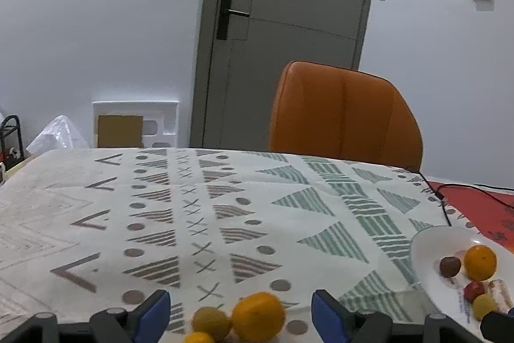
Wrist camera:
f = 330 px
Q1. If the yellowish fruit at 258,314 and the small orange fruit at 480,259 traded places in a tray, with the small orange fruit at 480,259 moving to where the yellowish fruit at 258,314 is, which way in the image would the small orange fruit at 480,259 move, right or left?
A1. Left.

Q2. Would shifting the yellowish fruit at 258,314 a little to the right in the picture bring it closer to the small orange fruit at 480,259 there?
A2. Yes.

